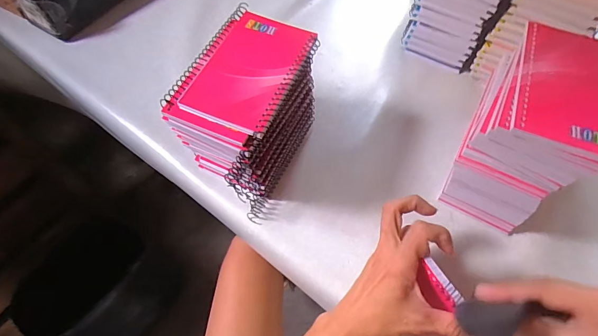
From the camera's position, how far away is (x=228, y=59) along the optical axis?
0.335 metres

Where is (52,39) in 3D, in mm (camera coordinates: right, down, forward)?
(-351, -183, 511)

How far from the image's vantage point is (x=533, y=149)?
10.78 inches

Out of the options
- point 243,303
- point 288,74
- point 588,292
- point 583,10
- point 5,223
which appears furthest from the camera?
point 5,223

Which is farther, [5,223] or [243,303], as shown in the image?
[5,223]

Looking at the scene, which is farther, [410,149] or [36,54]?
[36,54]

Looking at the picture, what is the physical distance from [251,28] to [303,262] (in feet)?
0.789

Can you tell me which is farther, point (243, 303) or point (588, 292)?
point (243, 303)

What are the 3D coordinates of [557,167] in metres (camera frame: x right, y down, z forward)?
(0.201, 0.000, 0.276)

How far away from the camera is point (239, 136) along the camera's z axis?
300mm

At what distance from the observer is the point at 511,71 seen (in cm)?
30.7

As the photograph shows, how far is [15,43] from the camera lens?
0.526 metres

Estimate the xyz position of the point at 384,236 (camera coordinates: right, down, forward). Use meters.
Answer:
(0.076, 0.060, 0.313)

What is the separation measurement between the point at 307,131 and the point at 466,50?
23.5cm

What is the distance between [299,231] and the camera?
0.382 m

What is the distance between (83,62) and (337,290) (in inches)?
17.38

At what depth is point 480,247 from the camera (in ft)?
1.251

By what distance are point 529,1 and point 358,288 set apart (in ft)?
1.152

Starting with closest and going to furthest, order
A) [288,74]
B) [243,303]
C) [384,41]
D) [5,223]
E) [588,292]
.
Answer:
[588,292] < [288,74] < [243,303] < [384,41] < [5,223]

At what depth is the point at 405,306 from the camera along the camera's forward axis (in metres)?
0.288

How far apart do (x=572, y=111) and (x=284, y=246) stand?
278 millimetres

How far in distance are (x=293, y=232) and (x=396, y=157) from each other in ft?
0.497

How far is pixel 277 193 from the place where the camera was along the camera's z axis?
40.0 centimetres
